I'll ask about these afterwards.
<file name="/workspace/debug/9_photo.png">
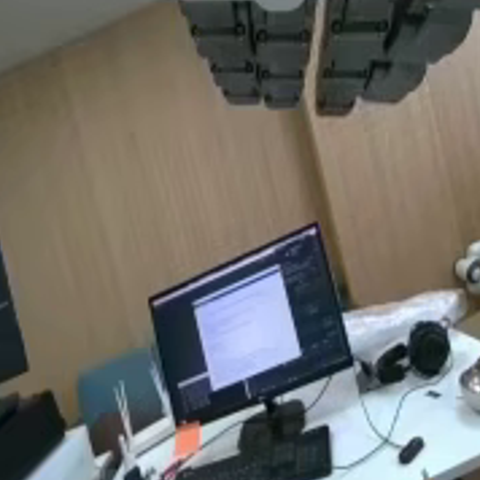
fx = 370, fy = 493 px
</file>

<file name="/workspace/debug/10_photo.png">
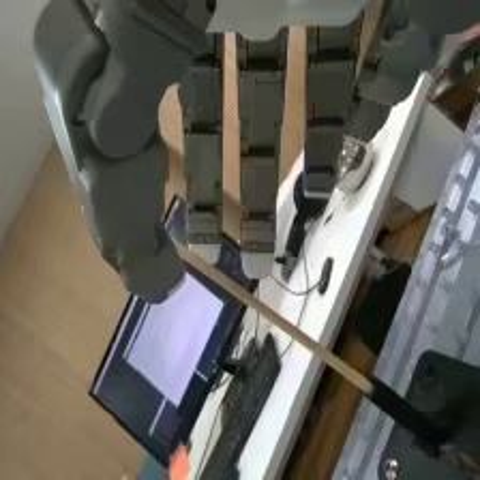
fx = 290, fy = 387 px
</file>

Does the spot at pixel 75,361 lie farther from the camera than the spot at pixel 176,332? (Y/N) Y
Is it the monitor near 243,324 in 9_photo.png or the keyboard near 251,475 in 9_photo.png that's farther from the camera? monitor
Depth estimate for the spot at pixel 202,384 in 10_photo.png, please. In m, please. 0.86
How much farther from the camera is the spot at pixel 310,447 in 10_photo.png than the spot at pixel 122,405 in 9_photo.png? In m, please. 0.32
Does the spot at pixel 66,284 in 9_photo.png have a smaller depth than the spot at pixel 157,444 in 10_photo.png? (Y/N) N
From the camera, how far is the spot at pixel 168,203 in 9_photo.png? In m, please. 2.72
